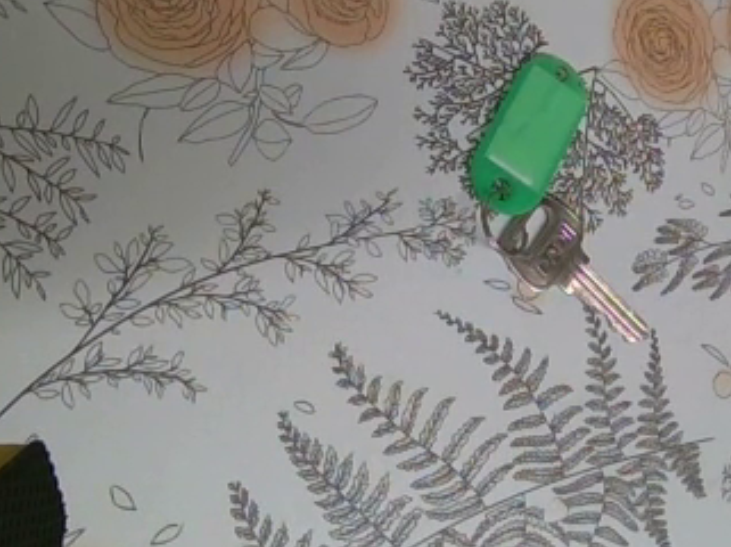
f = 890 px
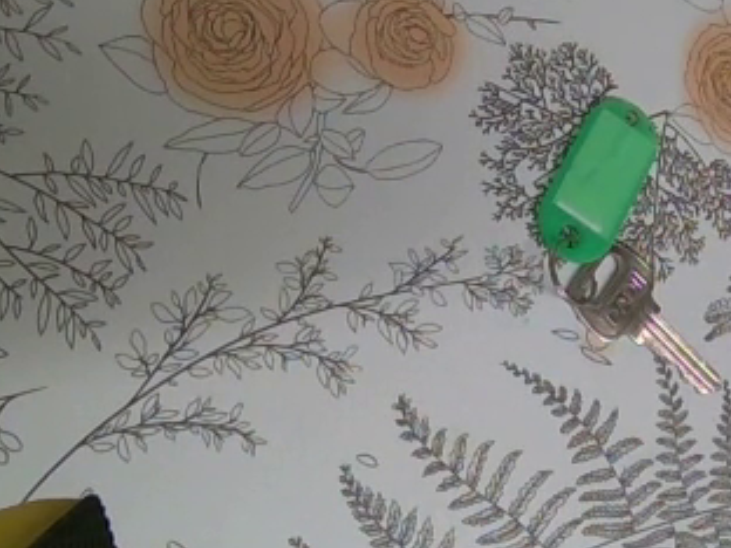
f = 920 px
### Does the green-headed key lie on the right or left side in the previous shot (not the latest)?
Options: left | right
right

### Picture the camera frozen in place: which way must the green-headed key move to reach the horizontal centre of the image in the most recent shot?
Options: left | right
left

